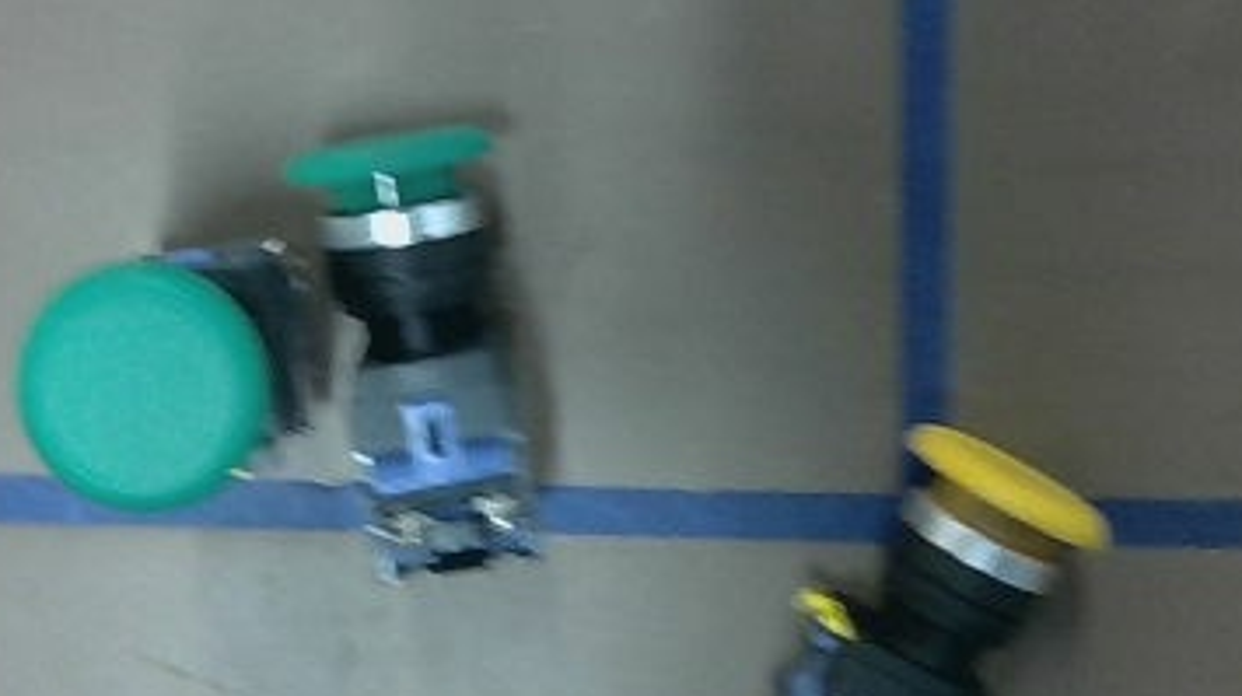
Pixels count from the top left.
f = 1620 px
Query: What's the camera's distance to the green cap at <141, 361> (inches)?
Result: 9.7 inches
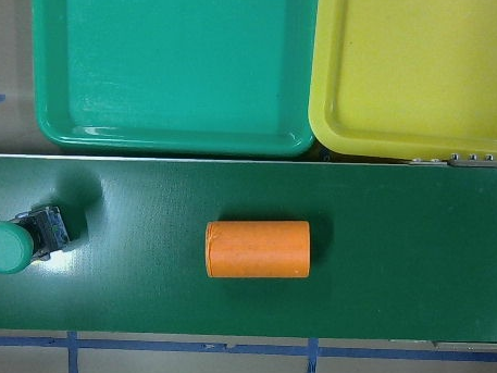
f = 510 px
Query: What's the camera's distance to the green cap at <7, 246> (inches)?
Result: 14.7 inches
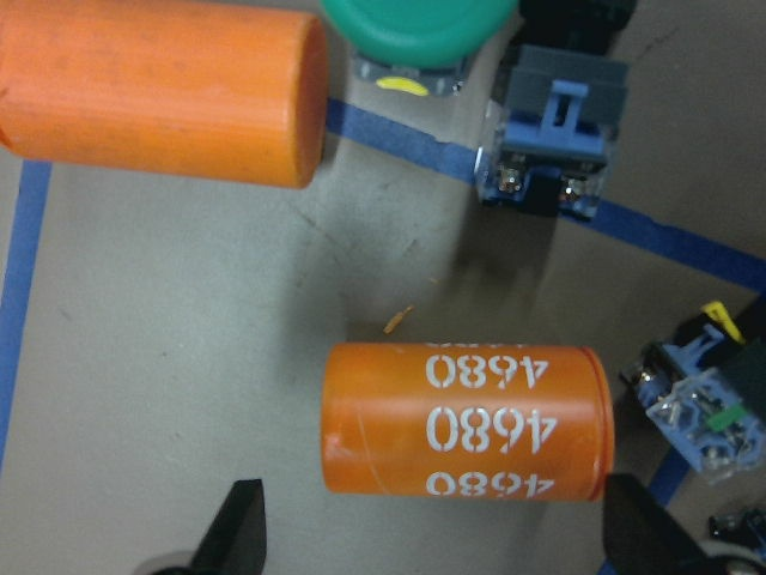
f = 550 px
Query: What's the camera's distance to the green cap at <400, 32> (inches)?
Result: 3.7 inches
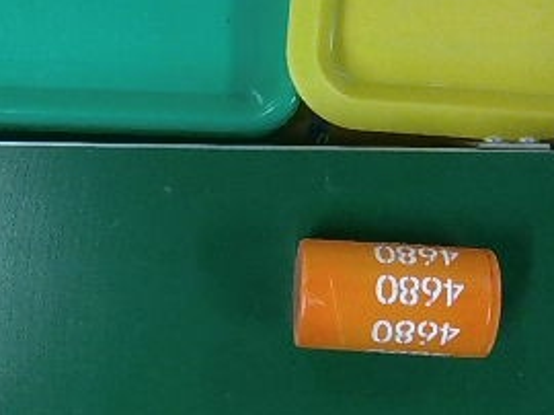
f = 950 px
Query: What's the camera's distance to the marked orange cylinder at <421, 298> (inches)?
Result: 15.4 inches
